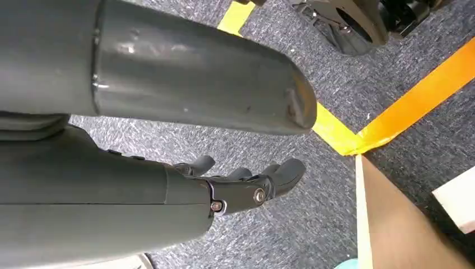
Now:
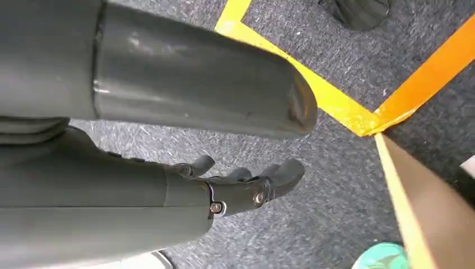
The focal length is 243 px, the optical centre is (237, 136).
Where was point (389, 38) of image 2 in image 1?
[377, 66]
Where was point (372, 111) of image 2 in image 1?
[355, 133]
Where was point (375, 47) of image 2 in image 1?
[363, 72]
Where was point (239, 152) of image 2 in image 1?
[226, 158]
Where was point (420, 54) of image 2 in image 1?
[404, 83]
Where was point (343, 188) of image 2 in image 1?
[322, 203]
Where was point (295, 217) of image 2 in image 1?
[274, 227]
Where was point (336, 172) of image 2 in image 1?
[317, 187]
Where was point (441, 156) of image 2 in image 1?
[415, 181]
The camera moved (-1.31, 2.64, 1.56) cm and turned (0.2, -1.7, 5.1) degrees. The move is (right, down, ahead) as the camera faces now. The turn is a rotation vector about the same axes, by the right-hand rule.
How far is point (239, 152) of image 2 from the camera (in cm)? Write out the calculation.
Match in image 1: (226, 158)
Lens distortion: small
Without the rotation = (226, 158) rotated by (-0.2, 1.7, -5.1) degrees = (235, 159)
Disparity in y = 159 - 152 = 7 px, too small to triangulate
Estimated depth ≈ 75.7 cm
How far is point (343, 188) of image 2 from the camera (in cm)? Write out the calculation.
Match in image 1: (322, 203)
Lens distortion: small
Without the rotation = (322, 203) rotated by (-0.2, 1.7, -5.1) degrees = (336, 196)
Disparity in y = 196 - 188 = 8 px, too small to triangulate
Estimated depth ≈ 64.9 cm
